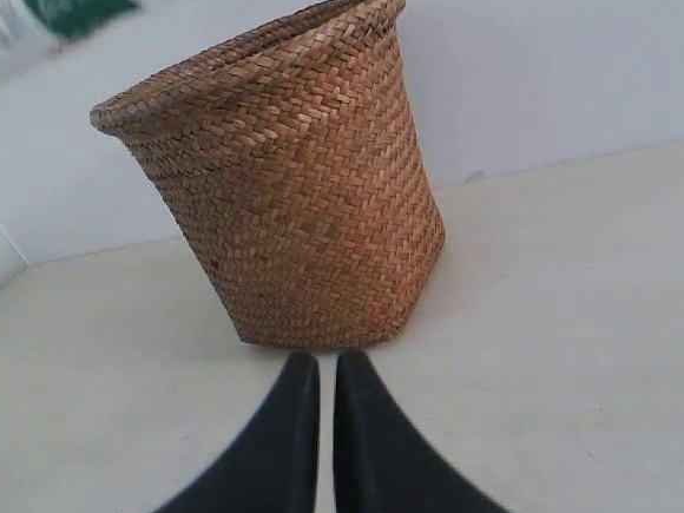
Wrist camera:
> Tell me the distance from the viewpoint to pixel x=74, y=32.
71.4 centimetres
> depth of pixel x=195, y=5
63.5 centimetres
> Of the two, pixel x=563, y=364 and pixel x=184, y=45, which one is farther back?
Pixel x=184, y=45
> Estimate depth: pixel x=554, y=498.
29.5 centimetres
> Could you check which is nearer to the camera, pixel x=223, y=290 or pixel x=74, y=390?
Pixel x=223, y=290
